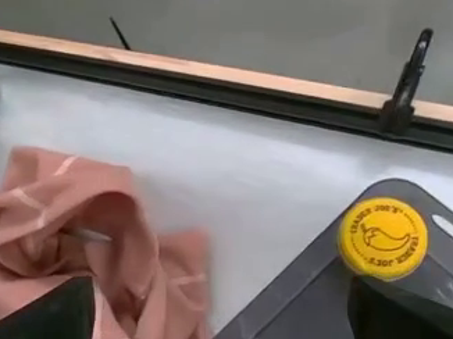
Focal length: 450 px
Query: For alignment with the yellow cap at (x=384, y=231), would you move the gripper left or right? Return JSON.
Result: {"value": "right"}
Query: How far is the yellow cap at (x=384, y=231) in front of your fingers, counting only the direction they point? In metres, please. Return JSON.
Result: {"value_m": 0.152}
